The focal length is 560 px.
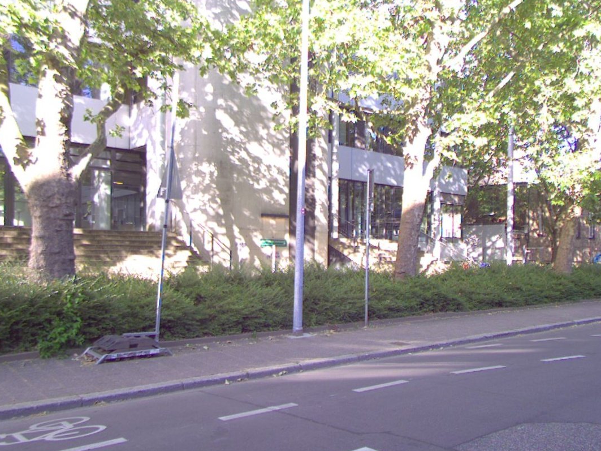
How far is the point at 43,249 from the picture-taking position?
8335 millimetres

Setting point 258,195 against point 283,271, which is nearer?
point 283,271

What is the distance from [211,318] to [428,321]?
524cm

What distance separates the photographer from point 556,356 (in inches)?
349

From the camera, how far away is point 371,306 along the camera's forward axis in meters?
12.2

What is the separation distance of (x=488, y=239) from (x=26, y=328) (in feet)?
142

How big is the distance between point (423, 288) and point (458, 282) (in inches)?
110

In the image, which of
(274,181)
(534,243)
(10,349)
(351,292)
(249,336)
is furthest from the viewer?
(534,243)

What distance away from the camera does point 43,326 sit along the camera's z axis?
778cm

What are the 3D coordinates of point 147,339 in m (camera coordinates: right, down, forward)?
(-2.22, 1.58, 8.02)

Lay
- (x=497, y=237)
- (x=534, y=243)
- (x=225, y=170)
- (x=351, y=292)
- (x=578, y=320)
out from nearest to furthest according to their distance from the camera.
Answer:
(x=351, y=292) < (x=578, y=320) < (x=225, y=170) < (x=497, y=237) < (x=534, y=243)

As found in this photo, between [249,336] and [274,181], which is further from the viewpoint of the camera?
[274,181]

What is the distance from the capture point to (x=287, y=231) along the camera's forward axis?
69.1ft

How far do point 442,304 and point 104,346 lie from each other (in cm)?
905

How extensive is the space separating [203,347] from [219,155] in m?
11.3

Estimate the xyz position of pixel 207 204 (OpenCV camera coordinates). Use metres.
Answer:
(-3.15, -0.68, 19.07)

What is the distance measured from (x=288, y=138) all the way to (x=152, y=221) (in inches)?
230

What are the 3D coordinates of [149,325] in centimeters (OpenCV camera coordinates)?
(-240, 152, 880)

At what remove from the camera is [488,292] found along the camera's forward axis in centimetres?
1548

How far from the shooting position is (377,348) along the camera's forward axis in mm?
9352

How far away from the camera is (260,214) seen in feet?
66.5

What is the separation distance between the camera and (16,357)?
7.33 metres

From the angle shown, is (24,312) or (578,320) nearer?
(24,312)
